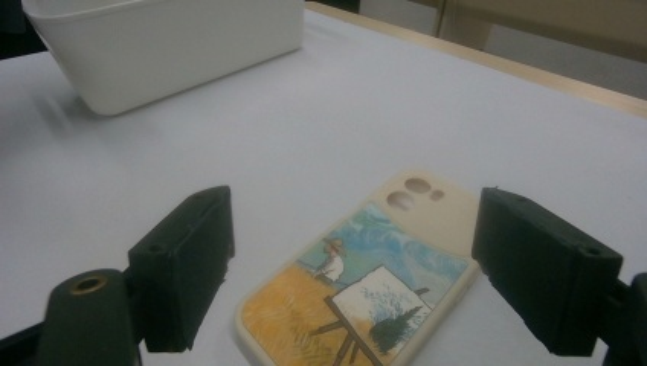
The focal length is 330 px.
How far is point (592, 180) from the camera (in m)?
0.256
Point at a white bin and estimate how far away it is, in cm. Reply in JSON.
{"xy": [138, 49], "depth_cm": 30.3}
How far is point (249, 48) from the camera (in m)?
0.382
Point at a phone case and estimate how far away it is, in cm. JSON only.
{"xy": [351, 307], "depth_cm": 16.8}
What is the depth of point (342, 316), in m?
0.165
